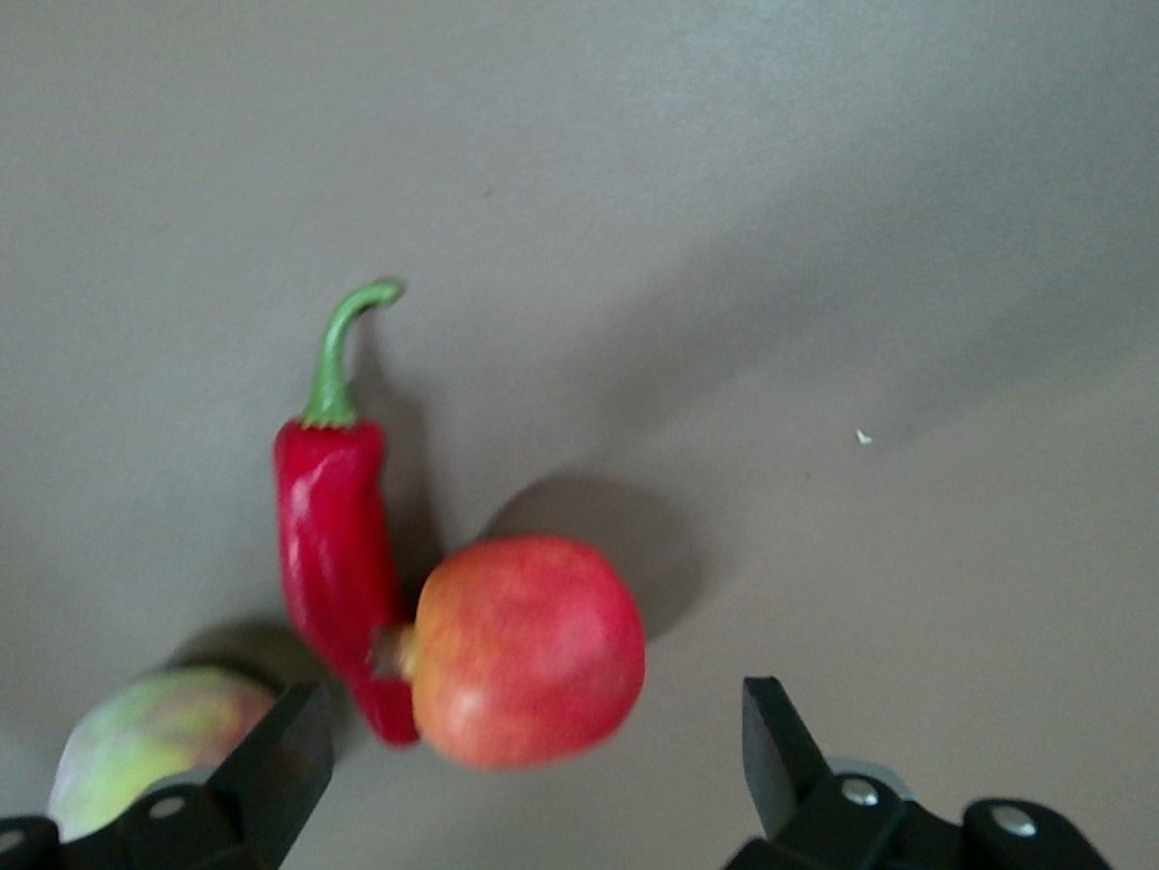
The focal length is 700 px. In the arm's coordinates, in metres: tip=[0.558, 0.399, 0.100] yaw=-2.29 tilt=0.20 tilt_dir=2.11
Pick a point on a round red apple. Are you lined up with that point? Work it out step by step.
Round red apple: pixel (527, 649)
Spot straight below the gripper: (557, 576)
Gap right in the picture ~ -0.008 m
Gap up in the picture ~ -0.015 m
Picture right, in the arm's axes = (cos(yaw), sin(yaw)) = (cos(-2.29), sin(-2.29)) = (-0.659, -0.752)
Picture up, in the arm's axes = (-sin(yaw), cos(yaw)) = (0.752, -0.659)
Move = gap right * picture right + gap up * picture up = -0.008 * (-0.659, -0.752) + (-0.015) * (0.752, -0.659) = (-0.006, 0.016) m
Goal = tip + move = (0.558, 0.399) + (-0.006, 0.016) = (0.552, 0.415) m
Distance to move = sqrt((-0.006)**2 + 0.016**2) = 0.017 m
Lined up (within 0.02 m)? 0.017 < 0.02, so yes
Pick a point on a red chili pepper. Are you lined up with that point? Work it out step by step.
Red chili pepper: pixel (335, 546)
Spot straight below the gripper: (557, 576)
Gap right in the picture ~ -0.071 m
Gap up in the picture ~ 0.007 m
Picture right, in the arm's axes = (cos(yaw), sin(yaw)) = (cos(-2.29), sin(-2.29)) = (-0.659, -0.752)
Picture up, in the arm's axes = (-sin(yaw), cos(yaw)) = (0.752, -0.659)
Move = gap right * picture right + gap up * picture up = -0.071 * (-0.659, -0.752) + 0.007 * (0.752, -0.659) = (0.052, 0.049) m
Goal = tip + move = (0.558, 0.399) + (0.052, 0.049) = (0.610, 0.448) m
Distance to move = sqrt(0.052**2 + 0.049**2) = 0.071 m
Lined up (within 0.02 m)? 0.071 >= 0.02, so no
